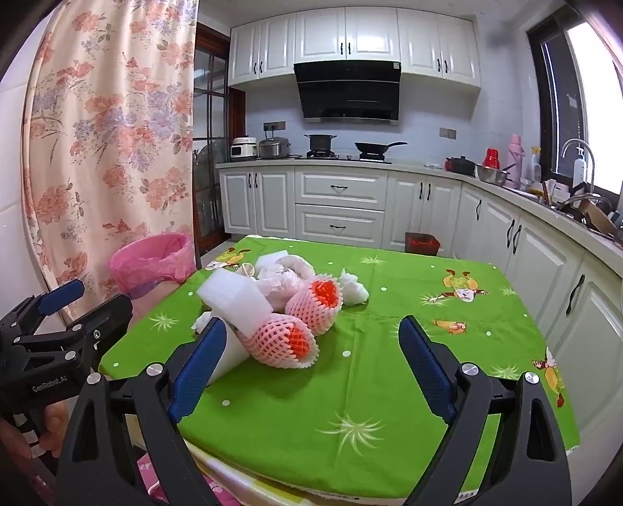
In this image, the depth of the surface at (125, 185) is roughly 0.526 m.
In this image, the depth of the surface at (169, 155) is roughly 0.703 m.
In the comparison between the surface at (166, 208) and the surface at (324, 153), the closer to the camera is the surface at (166, 208).
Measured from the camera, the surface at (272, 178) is 1.926 m away.
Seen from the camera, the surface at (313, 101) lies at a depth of 1.878 m.
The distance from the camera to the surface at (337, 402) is 0.261 m.
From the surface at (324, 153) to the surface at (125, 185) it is 1.703 m.
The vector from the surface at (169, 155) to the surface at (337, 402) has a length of 0.898 m.
